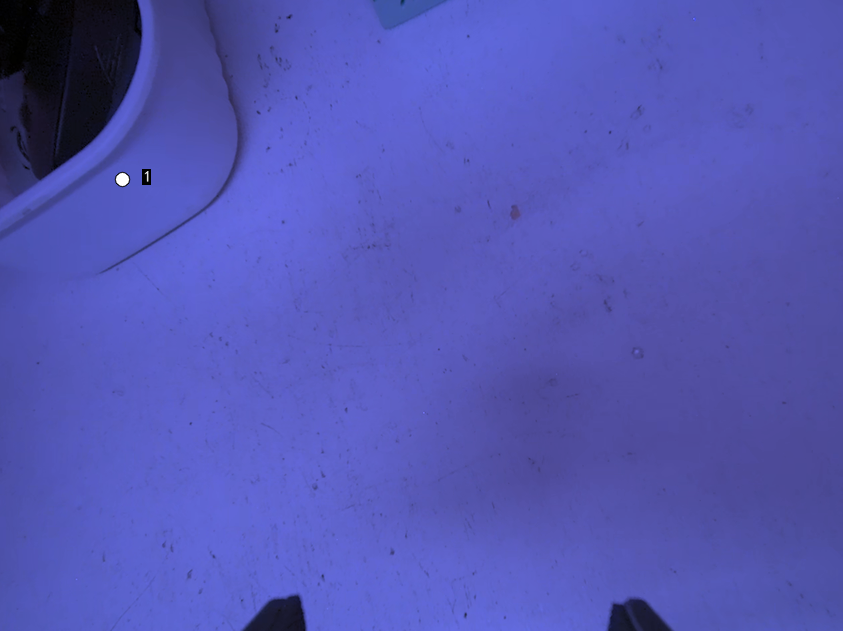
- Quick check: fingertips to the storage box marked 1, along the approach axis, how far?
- 15.2 cm
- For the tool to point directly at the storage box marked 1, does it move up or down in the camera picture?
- up
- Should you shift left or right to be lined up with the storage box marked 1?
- left
